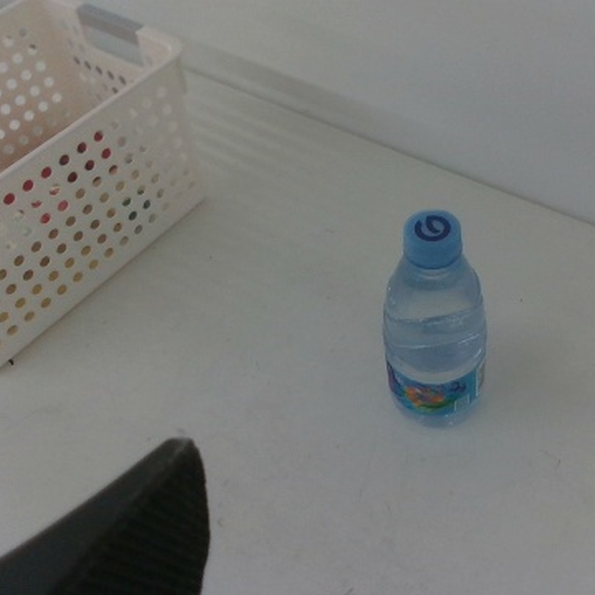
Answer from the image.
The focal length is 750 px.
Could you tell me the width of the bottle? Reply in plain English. The real-world width of the bottle is close to 6.0 cm.
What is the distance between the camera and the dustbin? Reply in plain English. The dustbin appears at a camera distance of 48.9 cm.
